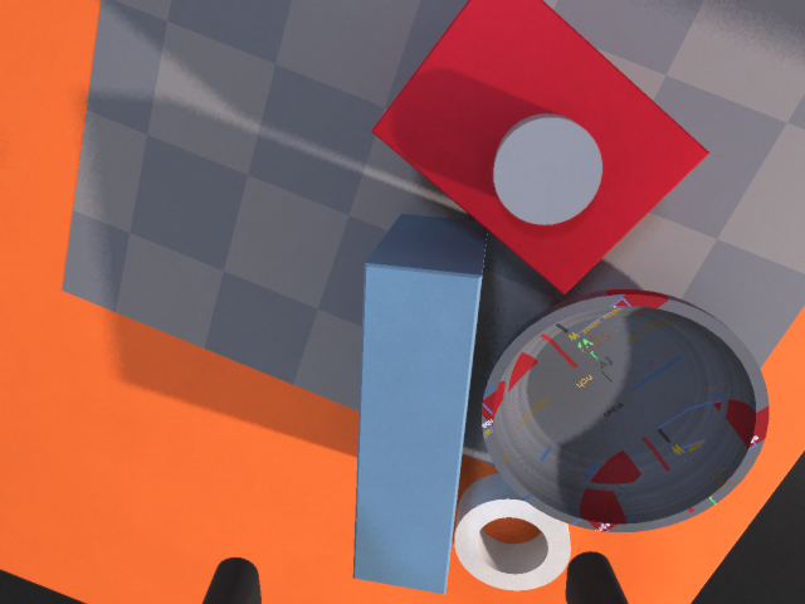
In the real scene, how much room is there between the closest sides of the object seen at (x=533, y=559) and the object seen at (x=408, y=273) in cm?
0.6 cm
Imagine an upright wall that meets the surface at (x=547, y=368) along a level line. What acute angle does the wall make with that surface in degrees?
90 deg
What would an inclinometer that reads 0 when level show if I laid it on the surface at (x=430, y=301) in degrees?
0 deg
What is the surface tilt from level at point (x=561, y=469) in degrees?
47 deg
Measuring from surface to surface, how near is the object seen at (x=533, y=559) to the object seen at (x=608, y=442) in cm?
0.6 cm
